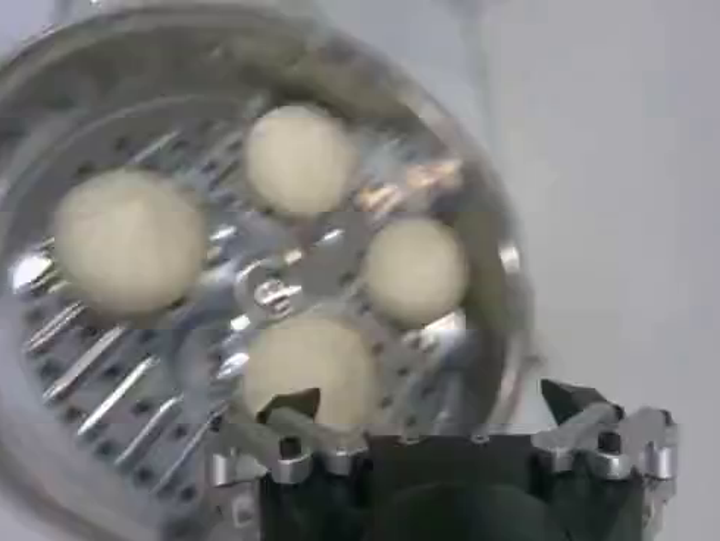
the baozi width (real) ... 72 mm.
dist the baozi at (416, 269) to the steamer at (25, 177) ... 225 mm.
